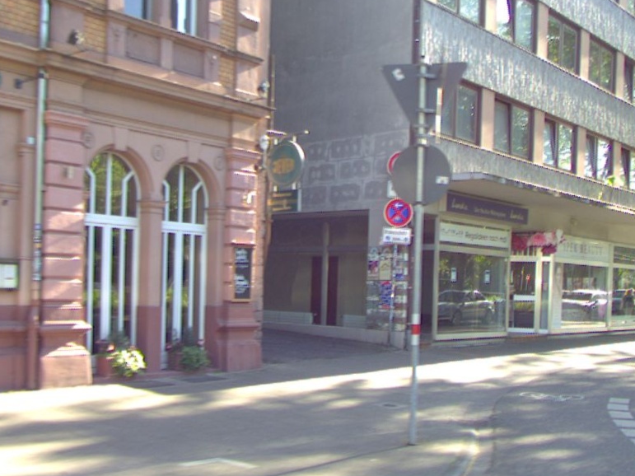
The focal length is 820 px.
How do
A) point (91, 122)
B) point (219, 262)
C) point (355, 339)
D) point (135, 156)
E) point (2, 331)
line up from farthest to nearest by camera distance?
1. point (355, 339)
2. point (219, 262)
3. point (135, 156)
4. point (91, 122)
5. point (2, 331)

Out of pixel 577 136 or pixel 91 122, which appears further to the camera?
pixel 577 136

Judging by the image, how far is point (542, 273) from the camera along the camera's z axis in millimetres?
24281

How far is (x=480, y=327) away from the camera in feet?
67.6

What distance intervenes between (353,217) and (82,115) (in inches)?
414

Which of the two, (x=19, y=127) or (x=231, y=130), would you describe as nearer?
(x=19, y=127)

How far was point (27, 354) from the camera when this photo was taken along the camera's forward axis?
10429 mm

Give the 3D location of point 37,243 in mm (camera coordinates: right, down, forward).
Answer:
(-3755, 62, 10609)

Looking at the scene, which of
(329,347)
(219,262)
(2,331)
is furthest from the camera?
(329,347)

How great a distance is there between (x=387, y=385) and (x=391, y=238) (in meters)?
6.60

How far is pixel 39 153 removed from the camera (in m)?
10.7

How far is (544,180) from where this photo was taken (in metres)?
23.2

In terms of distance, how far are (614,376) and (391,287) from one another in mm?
5358

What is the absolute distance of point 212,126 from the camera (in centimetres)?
1328

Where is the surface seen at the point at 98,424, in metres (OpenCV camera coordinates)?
(-2.23, 1.82, 7.99)

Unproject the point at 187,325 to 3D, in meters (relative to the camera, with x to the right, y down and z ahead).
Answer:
(-2.11, 1.36, 12.97)

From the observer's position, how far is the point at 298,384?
1174 cm

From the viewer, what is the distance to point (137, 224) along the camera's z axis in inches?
490

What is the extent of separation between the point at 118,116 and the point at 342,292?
1369cm

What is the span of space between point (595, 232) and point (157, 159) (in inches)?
687

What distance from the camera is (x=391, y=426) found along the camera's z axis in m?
9.07

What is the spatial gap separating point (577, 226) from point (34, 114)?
18495mm

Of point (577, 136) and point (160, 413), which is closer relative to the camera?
point (160, 413)
